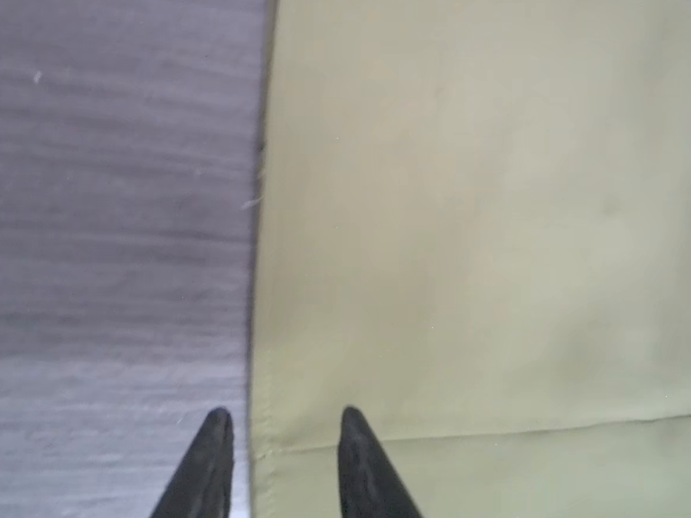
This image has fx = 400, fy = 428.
The surface at (327, 157) vs the surface at (572, 198): is the first one farther from the camera? Return JSON.
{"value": false}

Now find how far the surface at (410, 289) is from the surface at (576, 499). [centimetres] Return JSON.
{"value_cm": 11.6}

How far is the surface at (572, 198) located from the surface at (588, 355)? [centimetres] Return JSON.
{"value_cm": 6.8}

Report the depth value at the surface at (588, 355). [centimetres] Return JSON.
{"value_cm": 21.0}

Please compute the straight-line distance between the surface at (637, 194) and the surface at (327, 157). [centimetres] Return JSON.
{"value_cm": 16.4}

